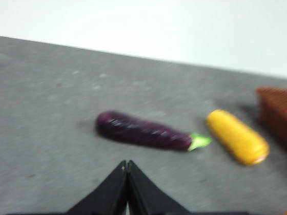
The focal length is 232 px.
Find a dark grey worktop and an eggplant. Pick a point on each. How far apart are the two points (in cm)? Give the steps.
Dark grey worktop: pixel (26, 126), depth ≈ 34.0 cm
Eggplant: pixel (142, 131), depth ≈ 34.3 cm
Gap in the image plane ≈ 16.9 cm
Depth gap = 34.3 − 34.0 = 0.3 cm
Straight-line distance = √(gap in the image plane² + depth gap²) = √(16.9² + 0.3²) = 16.9 cm
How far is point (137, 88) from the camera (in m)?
0.535
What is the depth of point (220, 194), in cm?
30.1
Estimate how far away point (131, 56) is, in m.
0.725
